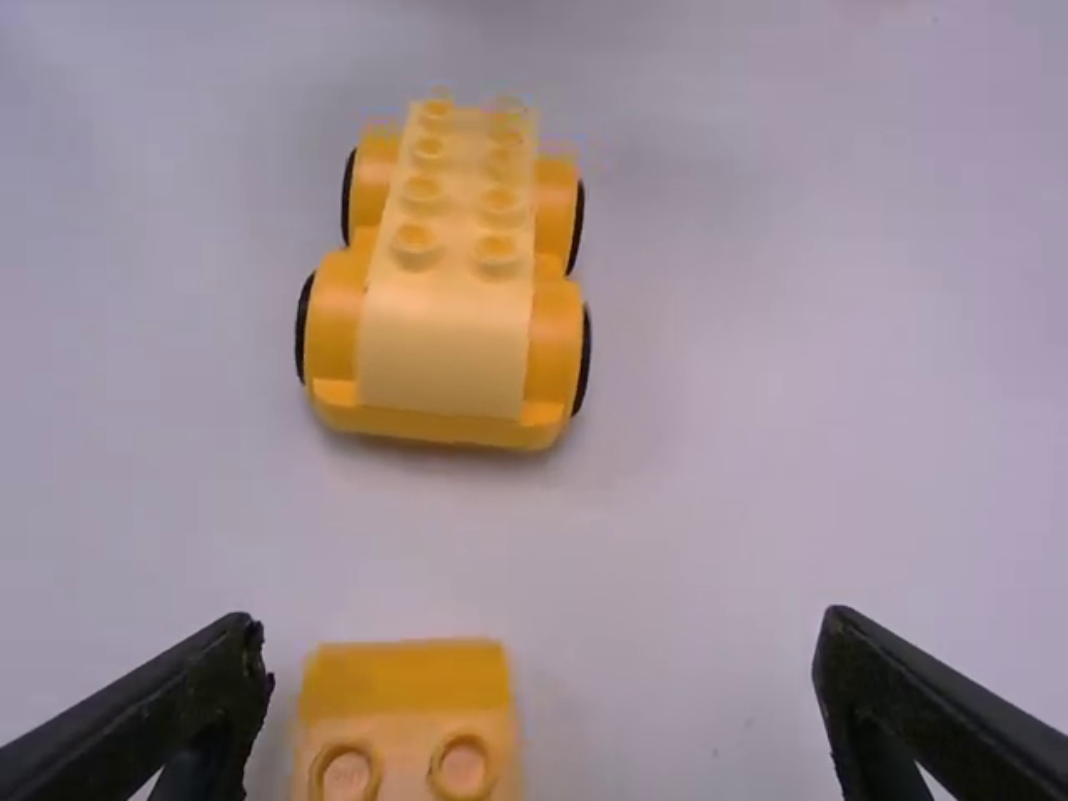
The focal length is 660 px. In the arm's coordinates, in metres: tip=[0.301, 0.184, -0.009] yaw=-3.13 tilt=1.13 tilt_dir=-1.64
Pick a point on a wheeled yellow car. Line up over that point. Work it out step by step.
Wheeled yellow car: pixel (443, 319)
Where the gripper would land: (525, 677)
Error right in the image ≈ -0.019 m
Error up in the image ≈ 0.057 m
Image right, in the arm's axes = (cos(yaw), sin(yaw)) = (cos(-3.13), sin(-3.13)) = (-1.000, -0.012)
Image up, in the arm's axes = (-sin(yaw), cos(yaw)) = (0.012, -1.000)
Move = error right * image right + error up * image up = -0.019 * (-1.000, -0.012) + 0.057 * (0.012, -1.000) = (0.020, -0.057) m
Goal = tip + move = (0.301, 0.184) + (0.020, -0.057) = (0.321, 0.127) m
Length of the move = sqrt(0.020^2 + (-0.057)^2) = 0.060 m
Lined up already (within 0.02 m)? 0.060 >= 0.02, so no
